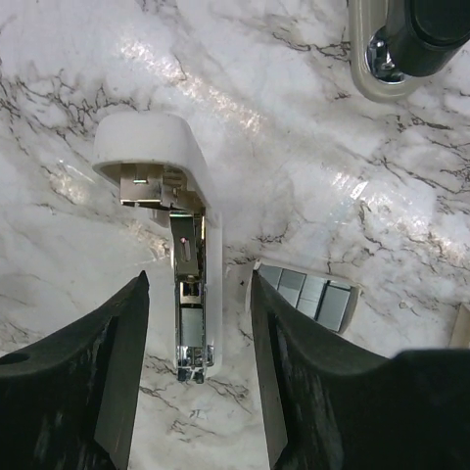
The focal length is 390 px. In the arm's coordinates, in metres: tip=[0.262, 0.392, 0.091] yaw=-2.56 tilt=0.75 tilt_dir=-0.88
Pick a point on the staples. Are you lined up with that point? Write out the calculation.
Staples: pixel (310, 297)
Going straight down, the gripper lands at: (217, 256)
Gap right in the image ≈ 0.051 m
Gap up in the image ≈ -0.022 m
Image right, in the arm's axes = (cos(yaw), sin(yaw)) = (cos(-2.56), sin(-2.56)) = (-0.836, -0.549)
Image up, in the arm's axes = (-sin(yaw), cos(yaw)) = (0.549, -0.836)
Move = gap right × image right + gap up × image up = 0.051 × (-0.836, -0.549) + (-0.022) × (0.549, -0.836) = (-0.055, -0.010) m
Goal = tip + move = (0.262, 0.392) + (-0.055, -0.010) = (0.207, 0.382) m
Length of the move = √((-0.055)² + (-0.010)²) = 0.056 m
Lined up (within 0.02 m)? 0.056 ≥ 0.02, so no
